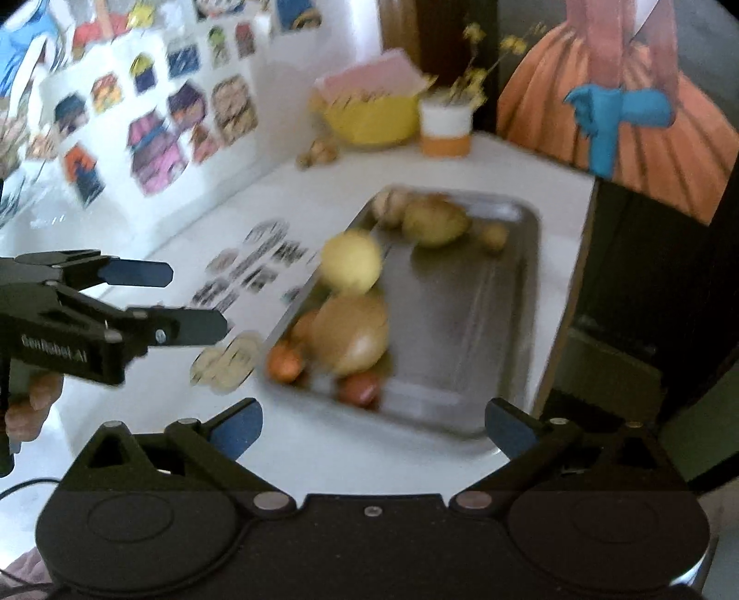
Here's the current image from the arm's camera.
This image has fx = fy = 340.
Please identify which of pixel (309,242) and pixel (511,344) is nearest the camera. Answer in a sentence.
Comparing how far pixel (309,242) and pixel (511,344) are from the camera, the nearer is pixel (511,344).
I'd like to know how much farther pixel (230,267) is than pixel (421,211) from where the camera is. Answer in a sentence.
The depth of pixel (230,267) exceeds that of pixel (421,211) by 50 mm.
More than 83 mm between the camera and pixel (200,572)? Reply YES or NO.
NO
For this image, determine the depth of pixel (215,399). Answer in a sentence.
The estimated depth of pixel (215,399) from the camera is 258 mm.
